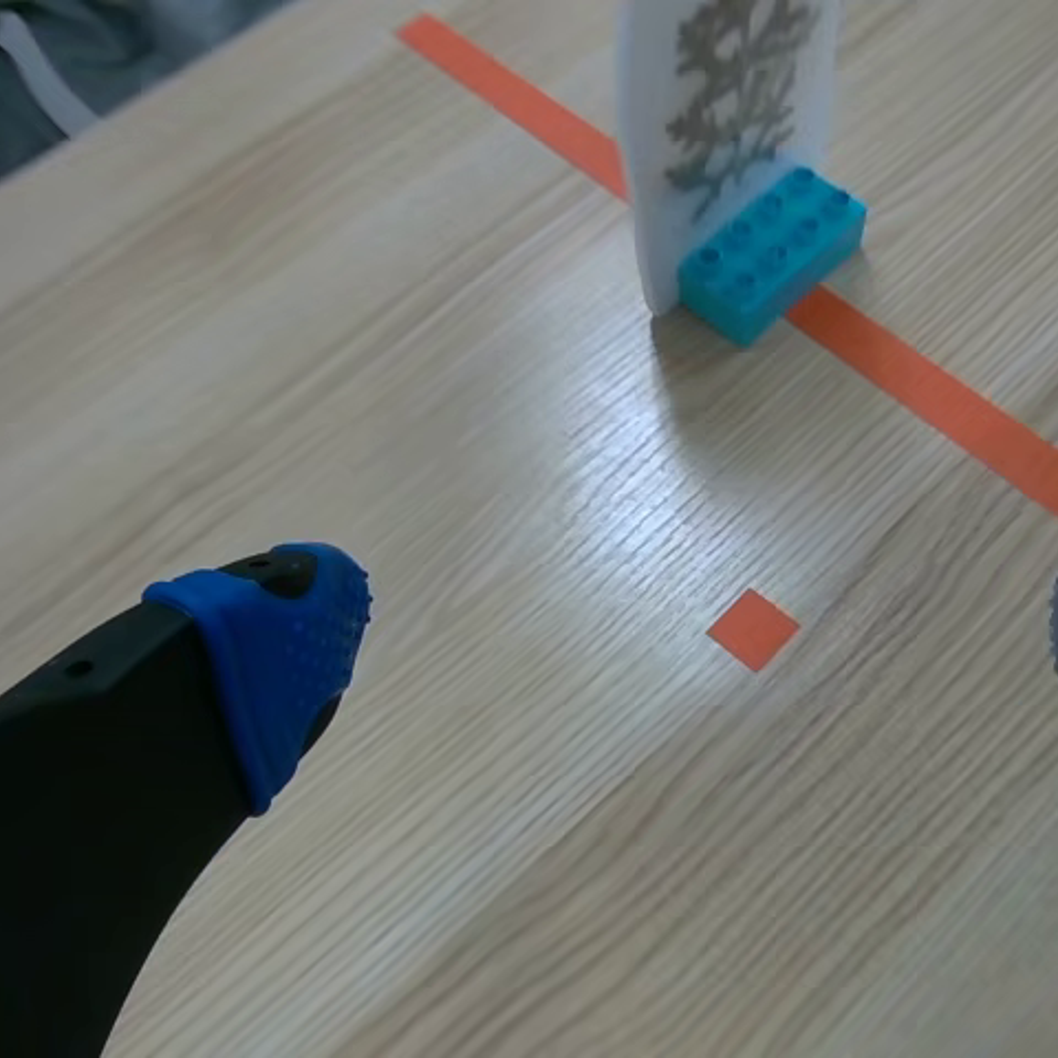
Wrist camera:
Across, is the blue brick located at (799, 232) bigger than 8 cm?

No.

Out of the blue brick located at (799, 232) and the ginkgo card located at (726, 82), which is closer in?

ginkgo card

What size is the blue brick located at (799, 232) along its longest edge (centimetres)?

6.5

Compute the norm of the vector from the blue brick located at (799, 232) to the ginkgo card located at (726, 82). Give it in centimetres.

5.9

